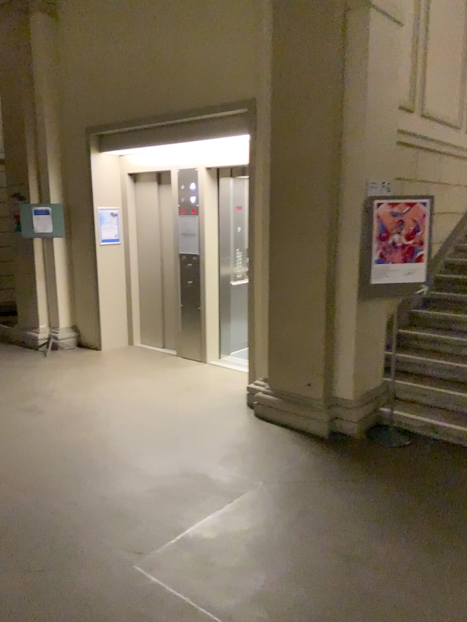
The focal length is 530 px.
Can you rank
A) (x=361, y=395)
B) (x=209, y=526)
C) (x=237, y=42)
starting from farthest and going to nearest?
1. (x=237, y=42)
2. (x=361, y=395)
3. (x=209, y=526)

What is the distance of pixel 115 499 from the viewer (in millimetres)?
3156

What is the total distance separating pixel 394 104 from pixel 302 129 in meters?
0.84

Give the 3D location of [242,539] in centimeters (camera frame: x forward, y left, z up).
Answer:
(279, -5, -120)

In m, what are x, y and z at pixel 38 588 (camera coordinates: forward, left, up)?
(2.42, 0.89, -1.27)

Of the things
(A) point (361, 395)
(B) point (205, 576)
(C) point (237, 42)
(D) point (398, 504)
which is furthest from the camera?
(C) point (237, 42)

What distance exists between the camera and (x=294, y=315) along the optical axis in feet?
13.7

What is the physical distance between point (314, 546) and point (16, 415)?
2840mm

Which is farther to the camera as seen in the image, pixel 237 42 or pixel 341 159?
pixel 237 42

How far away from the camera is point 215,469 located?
139 inches

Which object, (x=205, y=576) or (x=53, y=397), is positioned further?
(x=53, y=397)

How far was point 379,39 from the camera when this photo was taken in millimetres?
3779

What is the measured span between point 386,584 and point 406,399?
84.9 inches

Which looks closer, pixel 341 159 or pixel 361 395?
pixel 341 159

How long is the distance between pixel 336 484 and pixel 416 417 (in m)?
1.16

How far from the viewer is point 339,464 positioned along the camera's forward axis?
11.8 ft

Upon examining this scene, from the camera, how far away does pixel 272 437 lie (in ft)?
13.3

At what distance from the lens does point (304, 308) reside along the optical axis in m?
4.10

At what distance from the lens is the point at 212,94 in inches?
192

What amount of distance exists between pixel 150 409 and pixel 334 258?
205 centimetres

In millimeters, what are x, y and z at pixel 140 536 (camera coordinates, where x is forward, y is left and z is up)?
(2802, 493, -1197)

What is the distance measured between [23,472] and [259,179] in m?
2.81

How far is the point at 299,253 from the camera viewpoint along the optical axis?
4057mm
